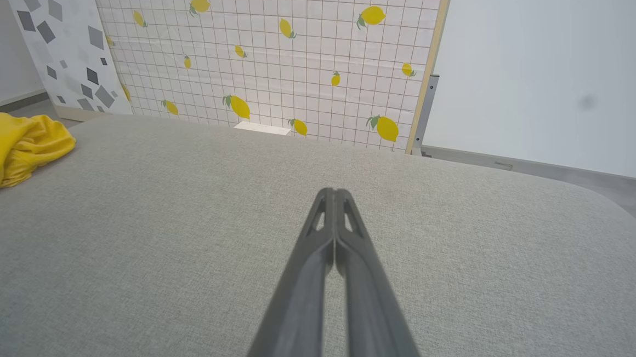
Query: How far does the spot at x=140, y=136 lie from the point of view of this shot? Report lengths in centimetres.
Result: Somewhere near 49.8 centimetres.
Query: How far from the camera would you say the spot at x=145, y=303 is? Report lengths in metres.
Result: The depth is 0.248 metres.
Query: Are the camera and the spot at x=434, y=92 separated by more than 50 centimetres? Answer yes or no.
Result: Yes
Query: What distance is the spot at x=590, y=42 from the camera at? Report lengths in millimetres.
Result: Estimated at 795 millimetres.
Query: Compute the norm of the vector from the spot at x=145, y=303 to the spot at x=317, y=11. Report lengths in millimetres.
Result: It comes to 857 millimetres.
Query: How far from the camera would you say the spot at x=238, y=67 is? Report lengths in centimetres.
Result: 97.9 centimetres, roughly.
